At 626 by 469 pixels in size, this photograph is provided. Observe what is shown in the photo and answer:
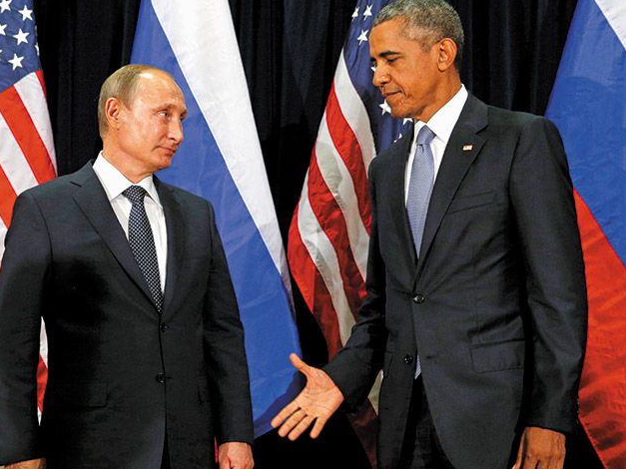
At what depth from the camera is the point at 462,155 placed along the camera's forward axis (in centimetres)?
207

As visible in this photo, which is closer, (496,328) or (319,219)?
(496,328)

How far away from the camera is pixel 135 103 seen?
219cm

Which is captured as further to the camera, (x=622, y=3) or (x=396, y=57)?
(x=622, y=3)

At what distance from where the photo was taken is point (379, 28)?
7.43 feet

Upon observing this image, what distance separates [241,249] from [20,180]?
2.45 feet

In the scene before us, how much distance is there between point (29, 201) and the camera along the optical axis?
6.69 ft

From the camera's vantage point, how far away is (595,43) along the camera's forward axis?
294 cm

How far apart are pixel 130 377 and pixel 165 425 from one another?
0.43 ft

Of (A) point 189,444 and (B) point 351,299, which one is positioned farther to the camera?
(B) point 351,299

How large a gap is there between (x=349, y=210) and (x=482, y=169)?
3.02ft

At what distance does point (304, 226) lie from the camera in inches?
116

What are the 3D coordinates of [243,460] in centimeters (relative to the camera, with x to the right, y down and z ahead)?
(-17, 54, 213)

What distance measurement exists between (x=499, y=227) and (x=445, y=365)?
0.33 m

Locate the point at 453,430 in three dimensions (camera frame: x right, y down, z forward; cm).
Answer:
(31, 43, 195)

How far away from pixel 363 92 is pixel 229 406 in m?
1.25

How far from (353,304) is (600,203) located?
84 centimetres

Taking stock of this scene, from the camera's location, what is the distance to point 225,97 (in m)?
2.95

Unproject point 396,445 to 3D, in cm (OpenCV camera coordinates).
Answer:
(19, 48, 203)

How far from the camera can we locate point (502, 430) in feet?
6.43

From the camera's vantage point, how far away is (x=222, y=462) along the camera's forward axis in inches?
83.8
